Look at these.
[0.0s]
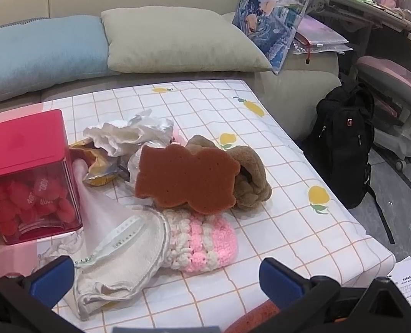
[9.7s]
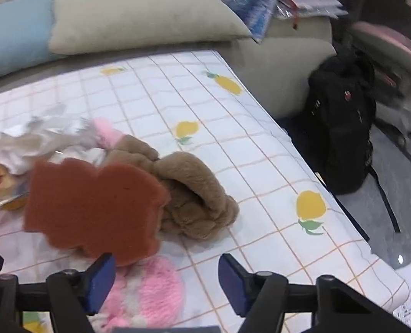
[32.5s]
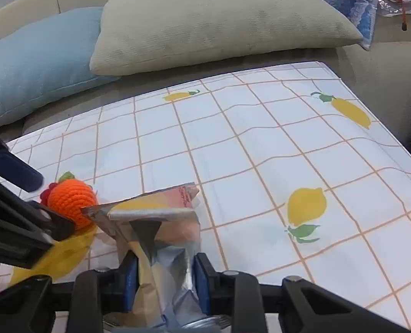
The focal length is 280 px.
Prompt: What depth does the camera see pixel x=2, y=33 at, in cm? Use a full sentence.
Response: The depth of pixel x=2, y=33 is 85.0 cm.

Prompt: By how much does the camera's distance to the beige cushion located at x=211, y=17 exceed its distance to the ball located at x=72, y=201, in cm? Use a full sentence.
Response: The front-to-back separation from the ball located at x=72, y=201 back to the beige cushion located at x=211, y=17 is 18.5 cm.

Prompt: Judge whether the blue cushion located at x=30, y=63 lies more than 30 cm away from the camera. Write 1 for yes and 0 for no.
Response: 1

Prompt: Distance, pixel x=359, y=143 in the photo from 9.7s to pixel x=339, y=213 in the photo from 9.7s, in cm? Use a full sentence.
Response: The Euclidean distance from pixel x=359, y=143 in the photo from 9.7s to pixel x=339, y=213 in the photo from 9.7s measures 59.2 cm.

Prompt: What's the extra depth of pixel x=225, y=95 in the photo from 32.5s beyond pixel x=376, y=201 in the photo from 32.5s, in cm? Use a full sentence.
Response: Pixel x=225, y=95 in the photo from 32.5s is farther from the camera than pixel x=376, y=201 in the photo from 32.5s by 15.0 cm.

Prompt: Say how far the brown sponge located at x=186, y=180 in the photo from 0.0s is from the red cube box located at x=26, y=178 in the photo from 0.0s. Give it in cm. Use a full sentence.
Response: The Euclidean distance from the brown sponge located at x=186, y=180 in the photo from 0.0s to the red cube box located at x=26, y=178 in the photo from 0.0s measures 17.9 cm.

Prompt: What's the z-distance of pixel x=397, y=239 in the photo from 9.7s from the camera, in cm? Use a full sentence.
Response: Pixel x=397, y=239 in the photo from 9.7s sits 78.4 cm from the camera.

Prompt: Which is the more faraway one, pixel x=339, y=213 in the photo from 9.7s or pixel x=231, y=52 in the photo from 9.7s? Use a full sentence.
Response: Of pixel x=339, y=213 in the photo from 9.7s and pixel x=231, y=52 in the photo from 9.7s, the one sitting further away is pixel x=231, y=52 in the photo from 9.7s.

